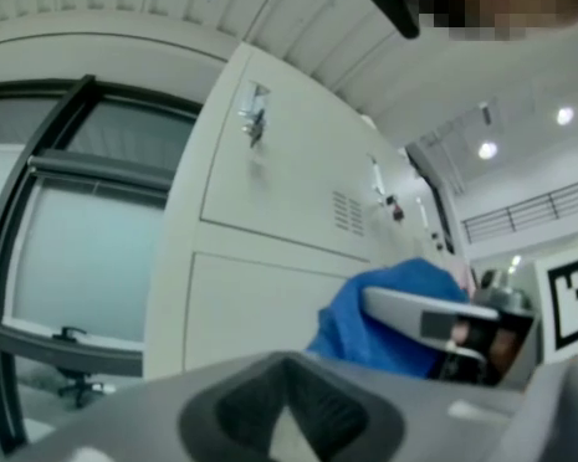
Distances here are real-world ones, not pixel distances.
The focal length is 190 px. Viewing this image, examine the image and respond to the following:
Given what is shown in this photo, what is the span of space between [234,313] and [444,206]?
237.13 inches

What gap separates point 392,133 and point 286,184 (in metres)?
1.823

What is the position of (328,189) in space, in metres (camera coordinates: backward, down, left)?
(-0.287, -0.065, -0.061)

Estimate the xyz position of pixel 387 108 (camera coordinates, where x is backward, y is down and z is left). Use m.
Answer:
(-1.511, -1.151, -0.895)

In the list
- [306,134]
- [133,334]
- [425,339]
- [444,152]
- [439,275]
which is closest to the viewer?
[425,339]

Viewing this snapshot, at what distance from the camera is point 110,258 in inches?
24.01

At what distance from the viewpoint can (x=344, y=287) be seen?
0.161 m

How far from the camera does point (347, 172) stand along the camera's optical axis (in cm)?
34.1

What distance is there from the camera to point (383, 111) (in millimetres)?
1543

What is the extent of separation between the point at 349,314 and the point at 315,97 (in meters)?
0.453

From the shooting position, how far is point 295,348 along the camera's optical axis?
16.9 cm

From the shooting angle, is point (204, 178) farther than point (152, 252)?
No

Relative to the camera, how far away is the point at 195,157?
0.183 metres

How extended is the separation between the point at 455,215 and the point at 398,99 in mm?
4293

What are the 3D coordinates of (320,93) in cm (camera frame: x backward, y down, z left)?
(-42.0, -34.1, -7.7)

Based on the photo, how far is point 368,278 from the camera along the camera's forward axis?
0.513 ft

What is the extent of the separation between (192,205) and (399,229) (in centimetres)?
41.9

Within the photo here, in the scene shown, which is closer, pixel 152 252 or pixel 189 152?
pixel 189 152

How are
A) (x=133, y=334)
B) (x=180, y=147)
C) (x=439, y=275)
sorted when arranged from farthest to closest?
(x=180, y=147)
(x=133, y=334)
(x=439, y=275)

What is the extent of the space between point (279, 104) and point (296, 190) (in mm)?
178

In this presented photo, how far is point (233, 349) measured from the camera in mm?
138

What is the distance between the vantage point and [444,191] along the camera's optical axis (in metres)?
4.247

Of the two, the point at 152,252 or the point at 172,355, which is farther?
the point at 152,252
